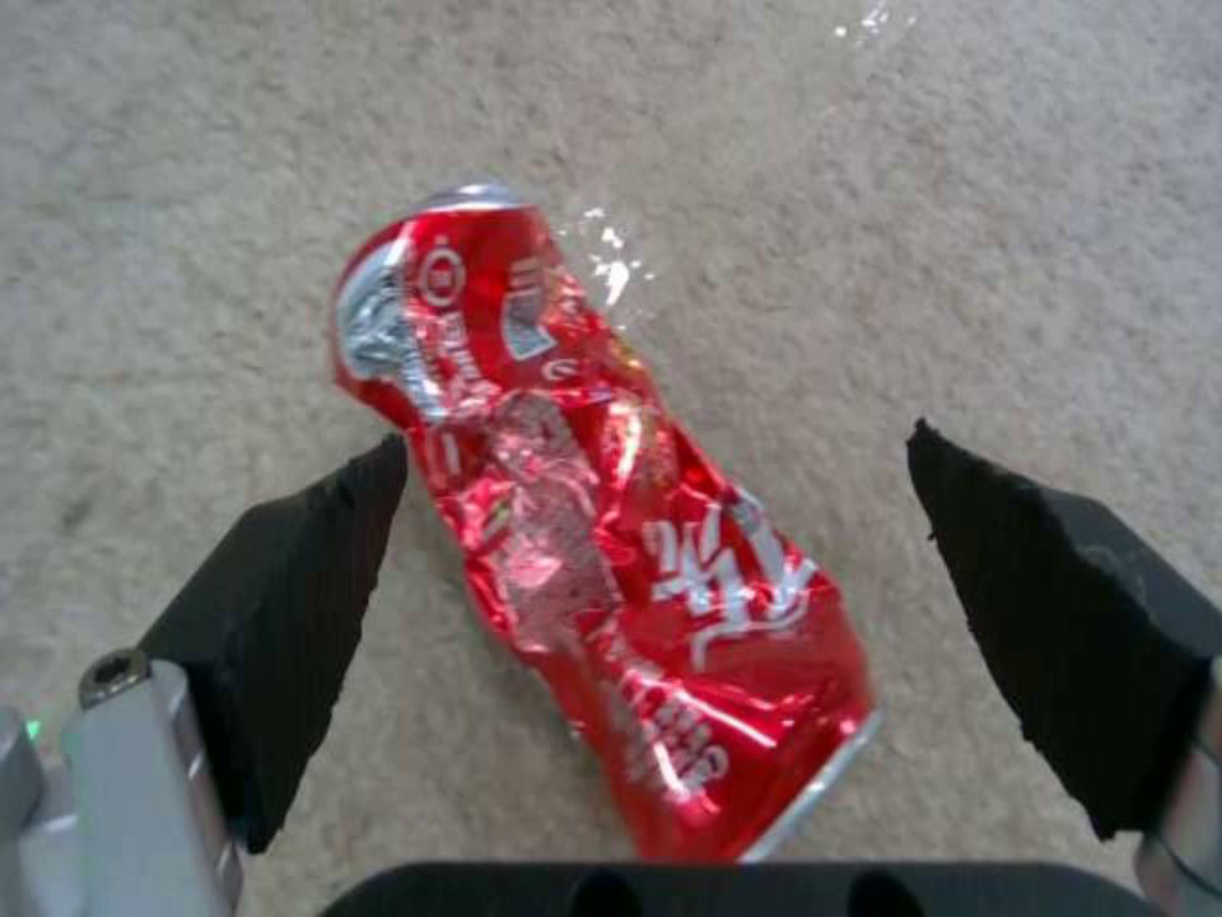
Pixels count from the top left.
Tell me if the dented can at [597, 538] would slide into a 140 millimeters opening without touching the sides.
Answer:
Yep.
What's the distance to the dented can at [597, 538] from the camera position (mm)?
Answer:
Somewhere near 134 millimeters.
